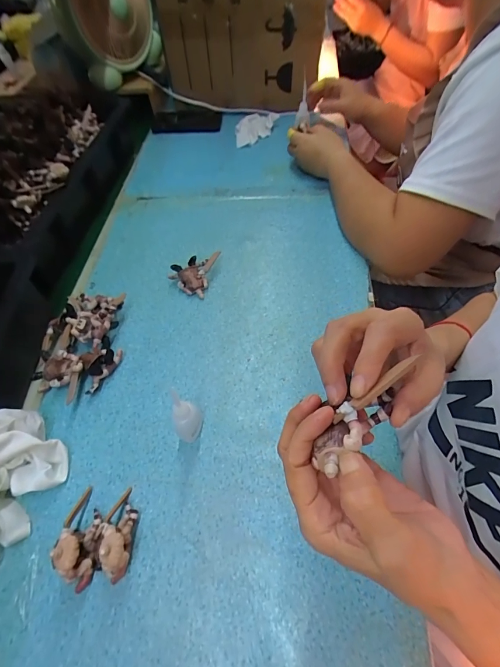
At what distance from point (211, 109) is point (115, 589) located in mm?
854

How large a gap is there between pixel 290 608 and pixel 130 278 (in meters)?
0.451

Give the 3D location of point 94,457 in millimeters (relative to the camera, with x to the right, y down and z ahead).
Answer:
(-168, 134, 375)

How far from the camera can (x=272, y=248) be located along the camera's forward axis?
0.550 meters

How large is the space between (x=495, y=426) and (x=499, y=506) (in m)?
0.051

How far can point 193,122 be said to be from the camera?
79.7cm

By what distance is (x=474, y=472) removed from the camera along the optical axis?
26.4cm

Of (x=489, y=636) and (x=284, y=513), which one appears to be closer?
(x=489, y=636)

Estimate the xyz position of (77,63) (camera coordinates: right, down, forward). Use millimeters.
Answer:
(-338, -530, 677)

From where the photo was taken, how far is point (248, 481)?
355mm

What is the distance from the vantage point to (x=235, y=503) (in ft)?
1.128

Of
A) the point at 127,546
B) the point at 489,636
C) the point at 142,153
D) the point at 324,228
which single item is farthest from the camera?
the point at 142,153

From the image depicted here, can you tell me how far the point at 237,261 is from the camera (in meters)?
0.536

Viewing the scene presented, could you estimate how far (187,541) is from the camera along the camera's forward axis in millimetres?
329

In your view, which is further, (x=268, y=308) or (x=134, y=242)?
(x=134, y=242)

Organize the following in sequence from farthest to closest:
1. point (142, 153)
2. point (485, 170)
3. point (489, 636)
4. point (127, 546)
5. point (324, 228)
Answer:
1. point (142, 153)
2. point (324, 228)
3. point (485, 170)
4. point (127, 546)
5. point (489, 636)

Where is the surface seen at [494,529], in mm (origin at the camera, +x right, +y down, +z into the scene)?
(167, 134, 236)

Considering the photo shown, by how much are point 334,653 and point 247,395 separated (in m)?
0.239

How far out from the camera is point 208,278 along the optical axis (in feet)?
1.688

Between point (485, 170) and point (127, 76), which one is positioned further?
point (127, 76)

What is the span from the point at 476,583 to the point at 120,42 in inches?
36.49

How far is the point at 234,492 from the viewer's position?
0.350 m

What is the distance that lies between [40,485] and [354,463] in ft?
1.051
